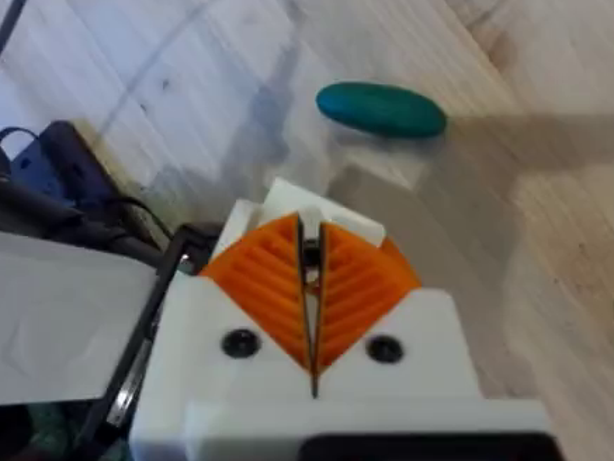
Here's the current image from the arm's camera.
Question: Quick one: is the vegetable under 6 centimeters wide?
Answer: yes

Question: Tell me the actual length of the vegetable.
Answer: The object referred to as the vegetable is roughly 9.0 centimeters long.

